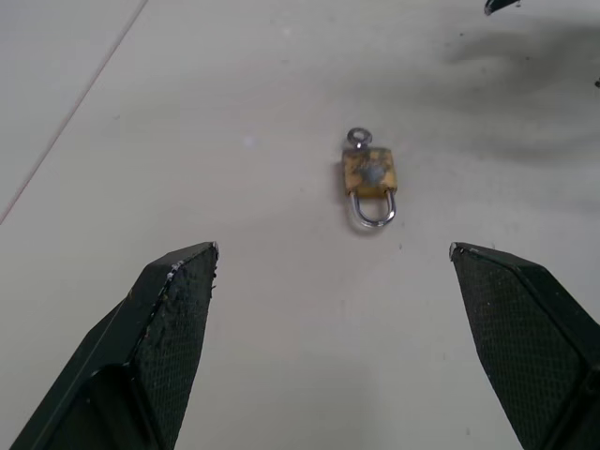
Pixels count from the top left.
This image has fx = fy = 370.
What's the depth to the small silvery key @ (358, 139), in cm? Digits only.
18.1
camera to the spot at pixel (187, 339) distance pls
(in cm) Digits only.
7.7
What's the spatial distance between the spot at pixel (118, 33) and the small silvery key @ (358, 139), in cm? Digits only.
17.2
